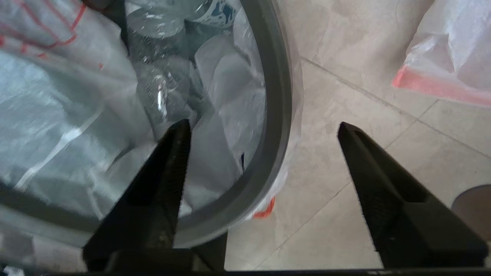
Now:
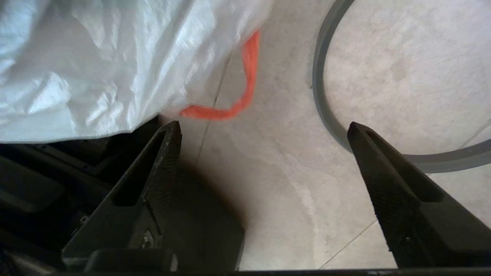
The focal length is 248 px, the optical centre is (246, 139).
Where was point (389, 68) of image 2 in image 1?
[323, 125]
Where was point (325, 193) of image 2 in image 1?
[284, 197]
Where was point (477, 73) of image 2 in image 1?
[369, 131]
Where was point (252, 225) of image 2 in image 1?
[231, 221]
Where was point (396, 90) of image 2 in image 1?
[327, 137]
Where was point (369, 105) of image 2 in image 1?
[312, 145]
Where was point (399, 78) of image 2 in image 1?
[329, 131]
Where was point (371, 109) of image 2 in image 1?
[313, 147]
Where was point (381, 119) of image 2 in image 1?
[319, 153]
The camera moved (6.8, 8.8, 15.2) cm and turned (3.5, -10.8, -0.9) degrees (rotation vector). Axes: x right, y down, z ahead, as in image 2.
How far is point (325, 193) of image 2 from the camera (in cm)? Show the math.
In image 1: (284, 197)
Lens distortion: small
With the camera's turn undone = (284, 197) rotated by (-3.5, 10.8, 0.9) degrees = (334, 218)
Disparity in y = 218 - 193 = 25 px
Pixels from centre = 218 - 139 = 79 px
Depth = (focal length · move down - pixels from centre · move ahead) / disparity = (248 · 8.8 - 79 · 15.2) / 25 = (2182.4 - 1200.8) / 25 = 981.6 / 25 = 39.3 cm
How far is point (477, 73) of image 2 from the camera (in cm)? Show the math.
In image 1: (369, 131)
Lens distortion: small
With the camera's turn undone = (369, 131) rotated by (-3.5, 10.8, 0.9) degrees = (434, 149)
Disparity in y = 149 - 73 = 76 px
Pixels from centre = 149 - 139 = 10 px
Depth = (focal length · move down - pixels from centre · move ahead) / disparity = (248 · 8.8 - 10 · 15.2) / 76 = (2182.4 - 152) / 76 = 2030.4 / 76 = 26.7 cm
